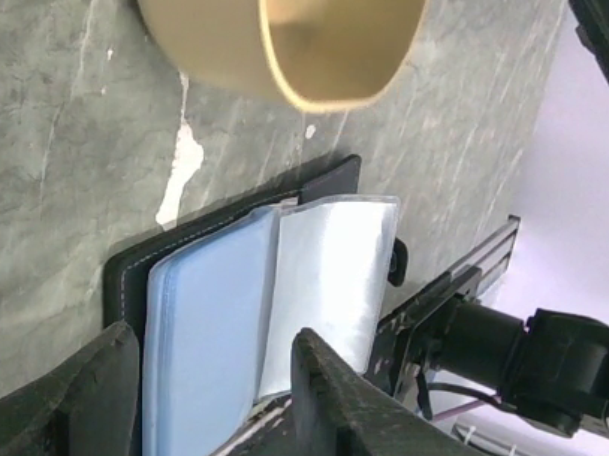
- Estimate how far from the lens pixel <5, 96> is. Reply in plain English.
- 13.7 cm from the camera.
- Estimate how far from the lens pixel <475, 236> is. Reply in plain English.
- 61.5 cm from the camera.
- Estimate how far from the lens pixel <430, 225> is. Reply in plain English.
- 47.1 cm from the camera.
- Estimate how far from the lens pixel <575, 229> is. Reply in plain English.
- 77.9 cm from the camera.
